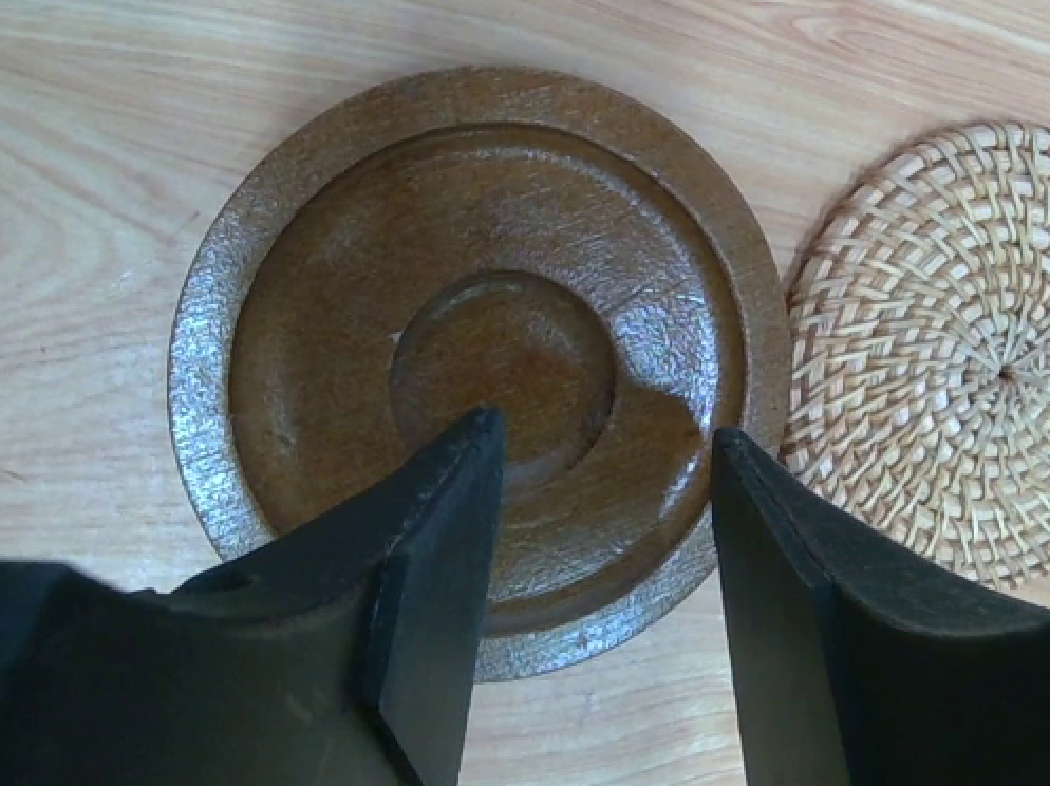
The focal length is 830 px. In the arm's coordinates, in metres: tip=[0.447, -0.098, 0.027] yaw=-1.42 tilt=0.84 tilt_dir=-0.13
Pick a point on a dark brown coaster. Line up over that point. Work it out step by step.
Dark brown coaster: pixel (476, 349)
Spot straight below the gripper: (597, 434)
Gap right in the picture ≈ -0.022 m
Gap up in the picture ≈ 0.015 m
Picture right, in the arm's axes = (cos(yaw), sin(yaw)) = (cos(-1.42), sin(-1.42)) = (0.150, -0.989)
Picture up, in the arm's axes = (-sin(yaw), cos(yaw)) = (0.989, 0.150)
Move = gap right × picture right + gap up × picture up = -0.022 × (0.150, -0.989) + 0.015 × (0.989, 0.150) = (0.012, 0.024) m
Target = tip + move = (0.447, -0.098) + (0.012, 0.024) = (0.459, -0.074) m
Distance to move = √(0.012² + 0.024²) = 0.027 m
Lined up to begin with (within 0.02 m)? 0.027 ≥ 0.02, so no
